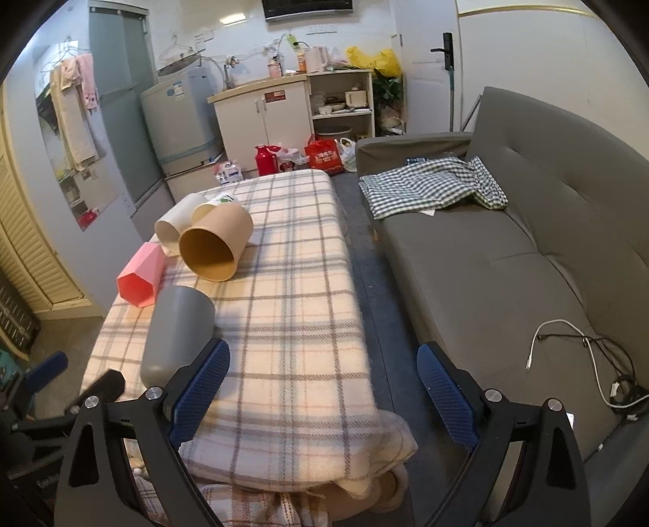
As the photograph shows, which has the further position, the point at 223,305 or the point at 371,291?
the point at 371,291

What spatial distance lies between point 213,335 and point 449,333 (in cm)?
42.7

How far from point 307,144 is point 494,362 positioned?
6.033ft

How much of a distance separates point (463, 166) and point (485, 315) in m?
0.646

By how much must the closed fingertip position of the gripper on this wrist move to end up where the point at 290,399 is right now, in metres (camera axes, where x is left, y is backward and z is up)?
(0.032, -0.072, -0.076)

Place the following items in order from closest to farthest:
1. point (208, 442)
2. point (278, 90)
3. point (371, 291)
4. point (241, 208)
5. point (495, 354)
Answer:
1. point (208, 442)
2. point (241, 208)
3. point (495, 354)
4. point (371, 291)
5. point (278, 90)

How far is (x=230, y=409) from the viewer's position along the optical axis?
195 millimetres

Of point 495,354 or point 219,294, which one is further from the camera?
point 495,354

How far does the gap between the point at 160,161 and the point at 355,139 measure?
163.6 cm

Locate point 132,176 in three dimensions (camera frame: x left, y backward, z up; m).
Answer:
(1.367, -1.283, 0.684)

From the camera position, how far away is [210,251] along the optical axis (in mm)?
351

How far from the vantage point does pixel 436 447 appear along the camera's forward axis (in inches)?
19.06

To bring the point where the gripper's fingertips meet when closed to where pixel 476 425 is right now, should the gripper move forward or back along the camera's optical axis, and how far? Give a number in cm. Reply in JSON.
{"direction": "back", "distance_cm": 7.2}

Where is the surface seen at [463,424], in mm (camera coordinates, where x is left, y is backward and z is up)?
(-47, -63, -51)

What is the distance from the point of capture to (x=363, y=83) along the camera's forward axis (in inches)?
61.80

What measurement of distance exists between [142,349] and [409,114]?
2183 millimetres

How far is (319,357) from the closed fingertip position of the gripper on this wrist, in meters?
0.111

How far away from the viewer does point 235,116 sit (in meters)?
1.519

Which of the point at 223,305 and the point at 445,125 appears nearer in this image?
the point at 223,305

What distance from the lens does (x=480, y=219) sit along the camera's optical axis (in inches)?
27.24

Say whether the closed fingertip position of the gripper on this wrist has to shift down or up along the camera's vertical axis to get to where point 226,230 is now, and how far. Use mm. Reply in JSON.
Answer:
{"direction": "up", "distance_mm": 89}

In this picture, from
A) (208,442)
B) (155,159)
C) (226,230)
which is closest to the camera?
(208,442)

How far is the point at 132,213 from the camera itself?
1290 mm

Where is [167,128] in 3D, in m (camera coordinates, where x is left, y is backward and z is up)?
(1.186, -1.378, 1.086)

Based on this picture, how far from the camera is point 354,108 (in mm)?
1669

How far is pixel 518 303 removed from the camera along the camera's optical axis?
457 millimetres

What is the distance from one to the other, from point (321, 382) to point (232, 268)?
0.660 ft
